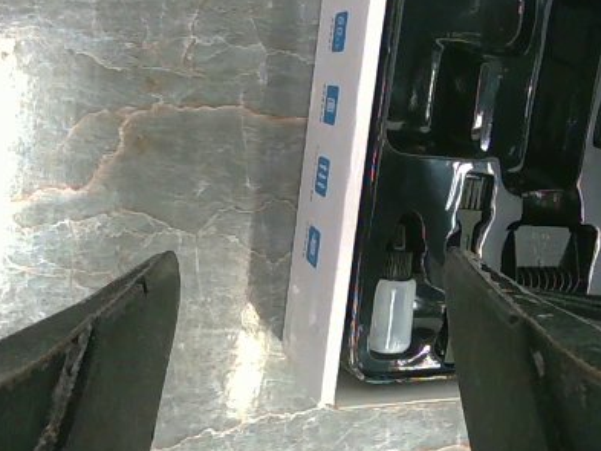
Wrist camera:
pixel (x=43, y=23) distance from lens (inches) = 9.0
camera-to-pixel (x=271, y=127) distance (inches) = 10.5
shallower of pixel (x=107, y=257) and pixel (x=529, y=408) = pixel (x=529, y=408)
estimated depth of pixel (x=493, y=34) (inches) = 10.8
